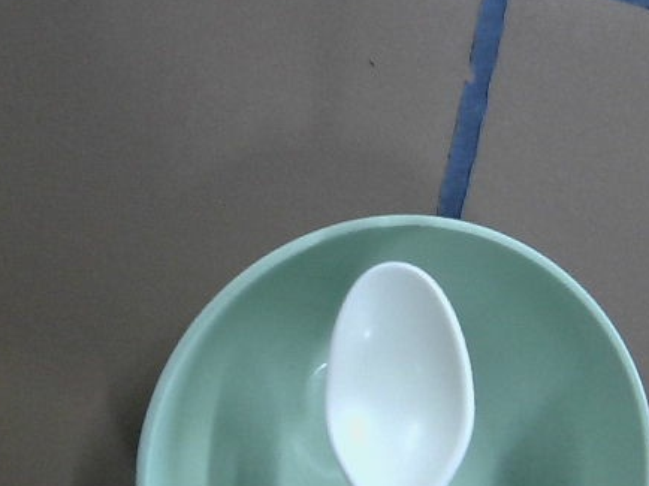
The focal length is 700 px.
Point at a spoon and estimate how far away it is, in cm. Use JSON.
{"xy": [400, 394], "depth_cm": 16.7}
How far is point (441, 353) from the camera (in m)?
0.17
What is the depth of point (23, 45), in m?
0.22
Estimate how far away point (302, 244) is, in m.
0.18
